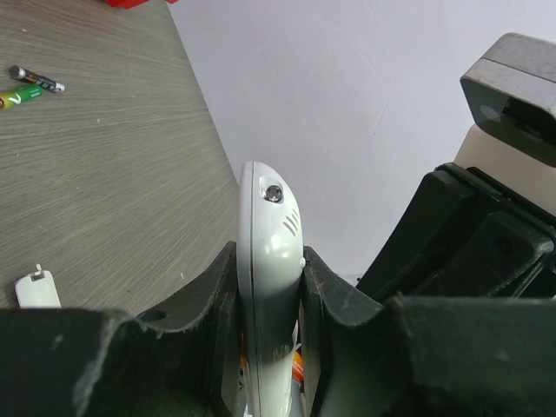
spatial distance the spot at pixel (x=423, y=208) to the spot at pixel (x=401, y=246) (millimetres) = 21
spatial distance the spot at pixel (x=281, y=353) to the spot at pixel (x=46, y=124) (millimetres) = 280
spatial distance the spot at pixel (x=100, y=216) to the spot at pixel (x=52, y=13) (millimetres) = 205
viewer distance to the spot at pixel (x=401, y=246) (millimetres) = 165
